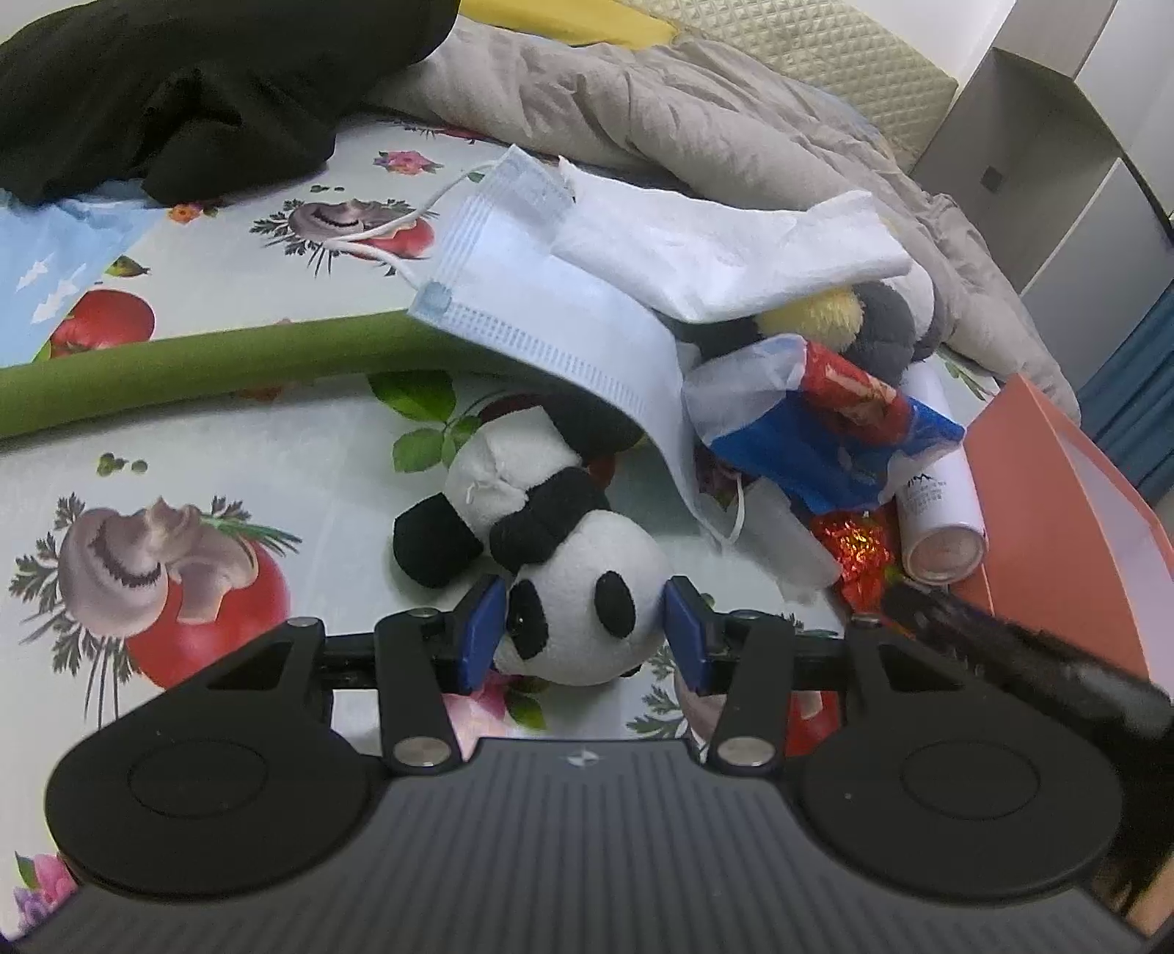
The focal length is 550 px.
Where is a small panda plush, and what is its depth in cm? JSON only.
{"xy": [580, 588], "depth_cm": 14.2}
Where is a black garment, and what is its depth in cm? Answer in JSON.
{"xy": [184, 89], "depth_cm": 22.9}
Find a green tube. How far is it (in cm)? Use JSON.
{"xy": [184, 368], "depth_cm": 18.3}
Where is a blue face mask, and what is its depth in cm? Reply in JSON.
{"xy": [544, 323], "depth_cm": 18.6}
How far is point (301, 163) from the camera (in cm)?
31.6
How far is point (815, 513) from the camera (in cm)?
26.8
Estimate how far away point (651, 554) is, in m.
0.153
